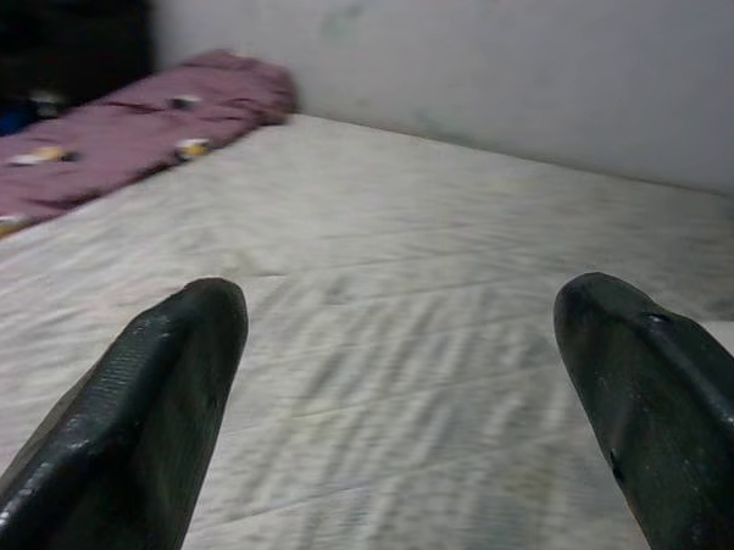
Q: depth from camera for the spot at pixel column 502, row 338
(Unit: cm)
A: 68.7 centimetres.
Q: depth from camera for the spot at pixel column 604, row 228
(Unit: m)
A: 0.985 metres.
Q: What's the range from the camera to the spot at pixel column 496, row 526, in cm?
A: 45.9 centimetres.
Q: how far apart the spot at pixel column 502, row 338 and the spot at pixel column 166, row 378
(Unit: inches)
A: 26.0 inches.
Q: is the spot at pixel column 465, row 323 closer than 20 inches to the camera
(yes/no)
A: No.
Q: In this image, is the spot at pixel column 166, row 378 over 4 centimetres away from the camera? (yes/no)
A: Yes.
